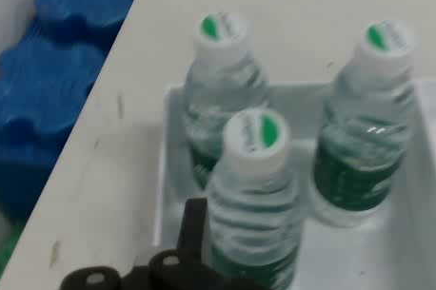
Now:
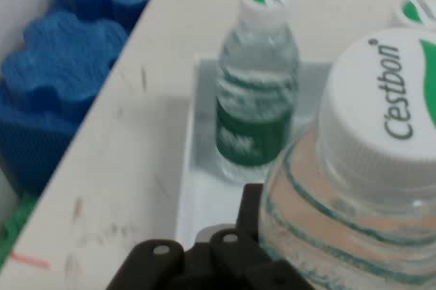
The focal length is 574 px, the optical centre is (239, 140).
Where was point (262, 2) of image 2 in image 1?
[217, 39]
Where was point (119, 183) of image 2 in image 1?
[97, 222]
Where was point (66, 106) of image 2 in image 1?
[44, 137]
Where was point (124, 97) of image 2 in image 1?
[100, 128]
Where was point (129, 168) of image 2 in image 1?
[107, 205]
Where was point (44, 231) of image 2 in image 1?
[20, 280]
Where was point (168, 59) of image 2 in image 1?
[144, 83]
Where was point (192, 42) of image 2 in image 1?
[170, 63]
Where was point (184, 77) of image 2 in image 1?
[162, 102]
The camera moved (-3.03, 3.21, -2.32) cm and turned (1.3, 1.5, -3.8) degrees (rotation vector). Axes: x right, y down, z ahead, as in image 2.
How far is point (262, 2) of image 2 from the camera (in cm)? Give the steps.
Same point in image 1: (217, 39)
Lens distortion: small
Without the rotation = (217, 39) rotated by (-1.3, -1.5, 3.8) degrees = (208, 51)
Shift in x = 208 - 262 = -54 px
Pixels from centre = 208 - 239 = -31 px
Depth = (focal length · move right - pixels from centre · move ahead) / shift = (574 · (-3.03) - (-31) · (-2.32)) / (-54) = (-1739.22 - 71.92) / (-54) = -1811.14 / (-54) = 33.5 cm
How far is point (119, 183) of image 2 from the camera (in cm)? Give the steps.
Same point in image 1: (97, 222)
Lens distortion: small
Without the rotation = (97, 222) rotated by (-1.3, -1.5, 3.8) degrees = (75, 226)
Shift in x = 75 - 119 = -44 px
Pixels from centre = 75 - 239 = -164 px
Depth = (focal length · move right - pixels from centre · move ahead) / shift = (574 · (-3.03) - (-164) · (-2.32)) / (-44) = (-1739.22 - 380.48) / (-44) = -2119.7 / (-44) = 48.2 cm
